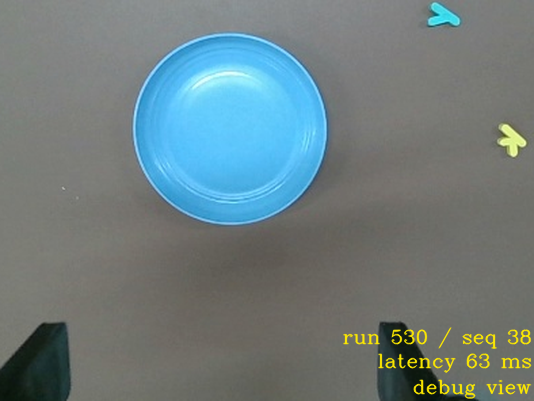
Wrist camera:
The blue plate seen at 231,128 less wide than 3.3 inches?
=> no
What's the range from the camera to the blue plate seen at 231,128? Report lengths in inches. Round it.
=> ~22 inches
